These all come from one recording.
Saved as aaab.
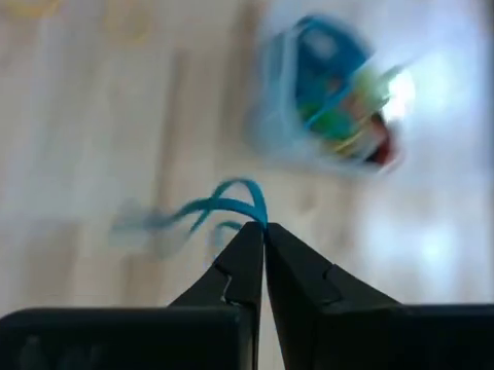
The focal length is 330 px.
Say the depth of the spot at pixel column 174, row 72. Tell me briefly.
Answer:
I'd say 24.7 cm.
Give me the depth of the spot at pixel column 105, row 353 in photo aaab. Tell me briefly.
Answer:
The depth is 3.4 cm.
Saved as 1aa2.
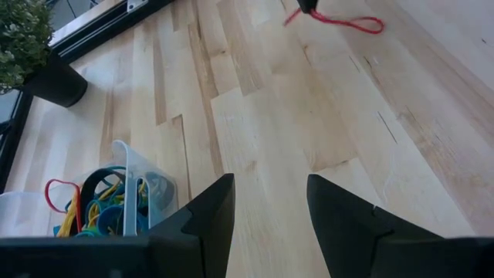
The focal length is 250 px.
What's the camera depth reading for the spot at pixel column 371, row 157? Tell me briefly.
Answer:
Estimated at 22.1 cm.
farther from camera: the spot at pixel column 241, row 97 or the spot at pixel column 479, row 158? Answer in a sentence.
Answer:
The spot at pixel column 241, row 97 is the farther one.
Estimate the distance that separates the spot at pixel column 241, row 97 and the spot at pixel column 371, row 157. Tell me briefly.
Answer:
Somewhere around 16.3 cm.
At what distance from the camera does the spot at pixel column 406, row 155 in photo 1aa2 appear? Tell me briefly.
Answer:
About 21.1 cm from the camera.
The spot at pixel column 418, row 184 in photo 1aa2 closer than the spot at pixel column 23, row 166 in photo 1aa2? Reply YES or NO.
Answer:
YES.
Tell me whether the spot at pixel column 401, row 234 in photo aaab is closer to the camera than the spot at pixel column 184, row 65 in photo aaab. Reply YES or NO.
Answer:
NO.
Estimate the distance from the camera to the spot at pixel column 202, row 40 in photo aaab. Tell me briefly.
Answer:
It's 25.9 cm away.
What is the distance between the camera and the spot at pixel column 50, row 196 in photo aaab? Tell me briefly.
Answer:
The depth is 20.3 cm.
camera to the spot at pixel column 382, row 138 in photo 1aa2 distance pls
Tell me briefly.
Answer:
Approximately 22.5 cm.
